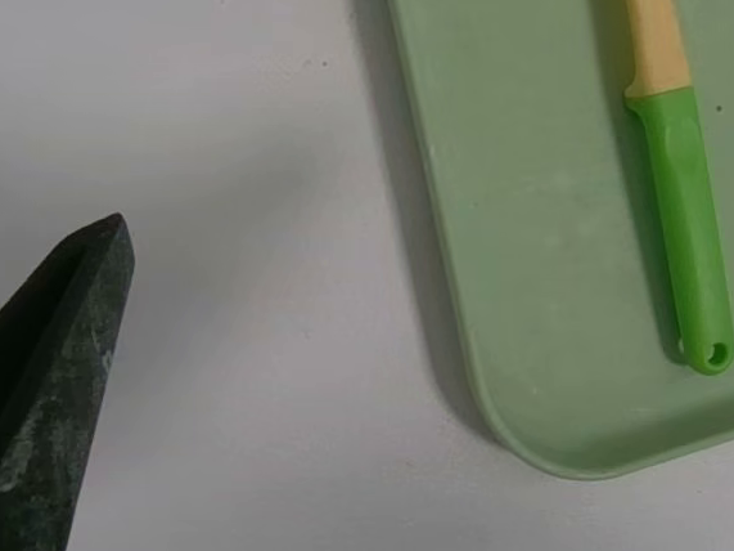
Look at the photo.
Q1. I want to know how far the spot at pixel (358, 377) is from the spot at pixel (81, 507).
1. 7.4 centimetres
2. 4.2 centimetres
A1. 1

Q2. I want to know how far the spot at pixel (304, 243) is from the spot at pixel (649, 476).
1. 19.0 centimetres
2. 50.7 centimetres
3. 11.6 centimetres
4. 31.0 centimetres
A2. 3

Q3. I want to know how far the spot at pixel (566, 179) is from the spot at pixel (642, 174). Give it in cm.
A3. 2.2 centimetres

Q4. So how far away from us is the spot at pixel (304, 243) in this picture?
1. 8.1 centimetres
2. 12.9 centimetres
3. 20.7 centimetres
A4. 3

